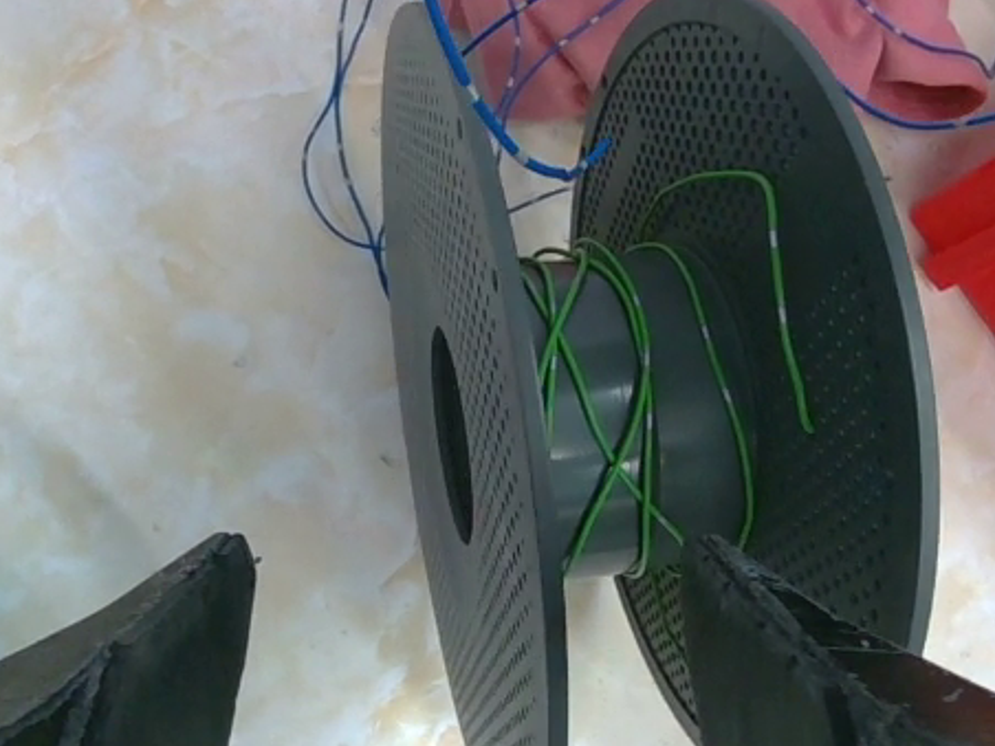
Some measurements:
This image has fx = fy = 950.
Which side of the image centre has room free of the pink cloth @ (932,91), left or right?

left

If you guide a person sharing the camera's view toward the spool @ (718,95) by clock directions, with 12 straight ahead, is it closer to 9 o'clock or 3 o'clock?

3 o'clock

